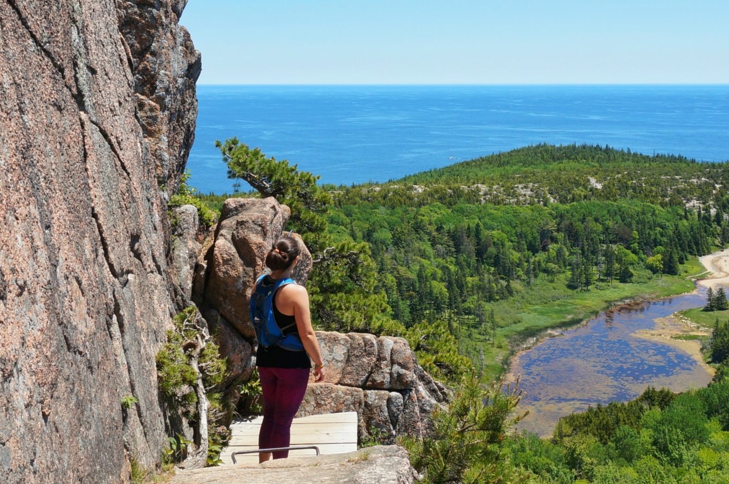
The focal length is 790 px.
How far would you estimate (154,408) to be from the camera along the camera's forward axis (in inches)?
329

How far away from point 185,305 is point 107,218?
15.8 feet

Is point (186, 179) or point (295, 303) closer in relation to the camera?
point (295, 303)

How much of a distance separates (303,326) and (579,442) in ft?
170

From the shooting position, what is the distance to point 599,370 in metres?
75.4

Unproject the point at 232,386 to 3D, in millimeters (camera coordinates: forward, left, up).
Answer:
(12992, 2095, -2280)

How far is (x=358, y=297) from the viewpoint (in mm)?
18719

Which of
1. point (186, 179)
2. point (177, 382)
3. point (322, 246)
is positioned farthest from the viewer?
point (322, 246)

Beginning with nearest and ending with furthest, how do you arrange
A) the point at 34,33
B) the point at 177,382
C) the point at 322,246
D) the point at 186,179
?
1. the point at 34,33
2. the point at 177,382
3. the point at 186,179
4. the point at 322,246

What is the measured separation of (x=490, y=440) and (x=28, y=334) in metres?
7.68

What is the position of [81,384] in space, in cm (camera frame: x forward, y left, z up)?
(609, 210, -104)

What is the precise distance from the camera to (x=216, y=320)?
13.1 meters

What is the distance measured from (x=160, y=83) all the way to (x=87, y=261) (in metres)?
5.51

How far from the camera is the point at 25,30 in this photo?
19.0 ft

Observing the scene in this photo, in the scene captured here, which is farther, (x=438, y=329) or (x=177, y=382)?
(x=438, y=329)

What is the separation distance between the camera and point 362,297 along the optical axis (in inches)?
742

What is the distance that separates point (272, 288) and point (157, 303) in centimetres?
275

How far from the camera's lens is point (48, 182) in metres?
5.92

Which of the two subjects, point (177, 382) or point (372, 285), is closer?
point (177, 382)

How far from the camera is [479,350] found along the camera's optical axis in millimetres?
77634

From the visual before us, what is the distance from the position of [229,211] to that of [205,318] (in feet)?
7.59

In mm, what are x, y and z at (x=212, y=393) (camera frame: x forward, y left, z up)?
(11673, 2165, -2145)

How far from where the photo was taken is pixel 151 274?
9.57m
